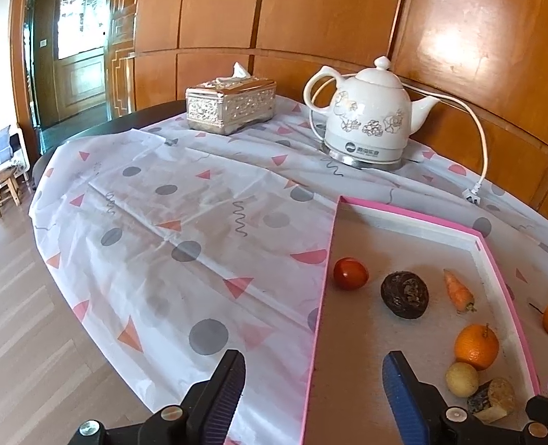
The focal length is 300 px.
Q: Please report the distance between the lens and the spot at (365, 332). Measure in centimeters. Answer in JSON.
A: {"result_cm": 21.5}
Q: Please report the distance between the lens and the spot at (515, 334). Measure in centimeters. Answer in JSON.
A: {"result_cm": 18.5}
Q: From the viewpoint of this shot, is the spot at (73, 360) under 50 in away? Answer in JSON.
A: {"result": true}
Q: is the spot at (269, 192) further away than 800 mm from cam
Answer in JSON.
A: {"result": false}
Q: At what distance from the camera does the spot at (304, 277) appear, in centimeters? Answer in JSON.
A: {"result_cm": 26.5}
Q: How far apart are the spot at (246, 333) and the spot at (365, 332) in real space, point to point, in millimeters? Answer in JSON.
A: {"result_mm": 95}
